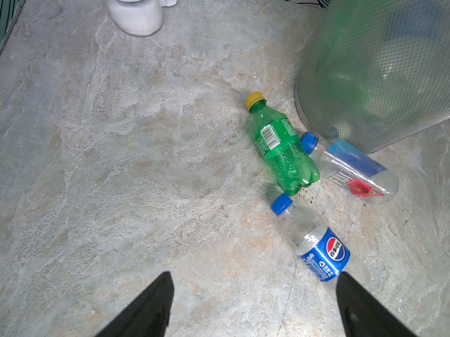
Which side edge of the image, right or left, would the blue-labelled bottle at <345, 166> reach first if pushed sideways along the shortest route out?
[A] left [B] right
B
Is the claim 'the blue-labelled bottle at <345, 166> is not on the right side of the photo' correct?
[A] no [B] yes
A
